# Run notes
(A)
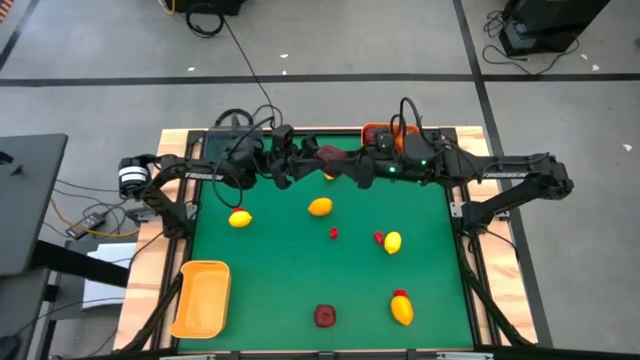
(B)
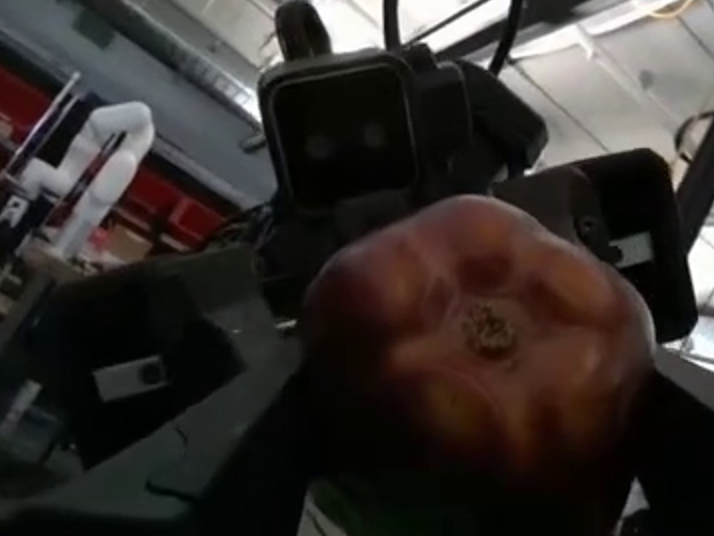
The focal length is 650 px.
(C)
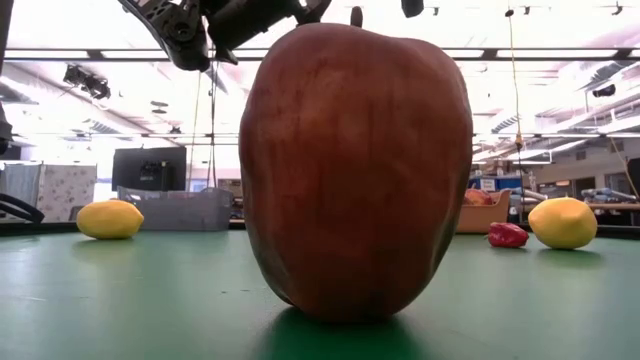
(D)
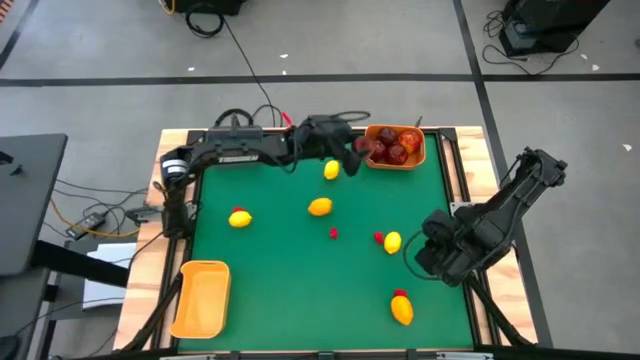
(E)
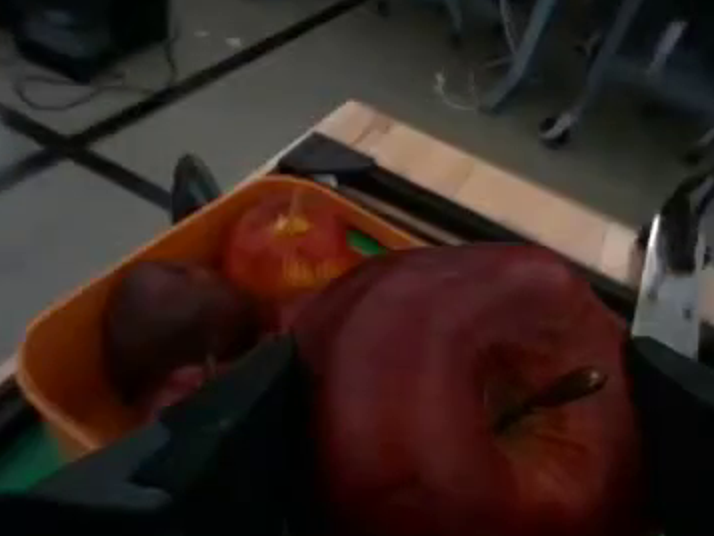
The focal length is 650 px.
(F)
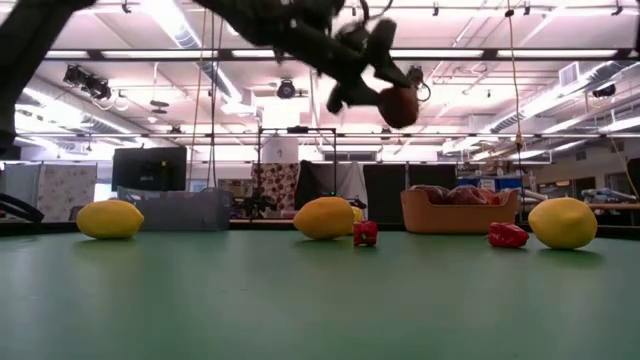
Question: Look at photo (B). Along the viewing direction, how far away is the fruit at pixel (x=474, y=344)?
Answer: about 0.086 m

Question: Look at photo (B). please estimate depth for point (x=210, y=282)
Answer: about 0.176 m

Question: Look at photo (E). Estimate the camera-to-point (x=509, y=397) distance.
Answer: about 0.095 m

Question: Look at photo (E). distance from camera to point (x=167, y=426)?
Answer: about 0.076 m

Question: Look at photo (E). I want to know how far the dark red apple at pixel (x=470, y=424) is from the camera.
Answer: about 0.087 m

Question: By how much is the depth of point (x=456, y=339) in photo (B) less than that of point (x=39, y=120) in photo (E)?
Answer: 1.834 m

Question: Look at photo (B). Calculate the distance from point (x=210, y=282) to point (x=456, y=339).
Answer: about 0.104 m

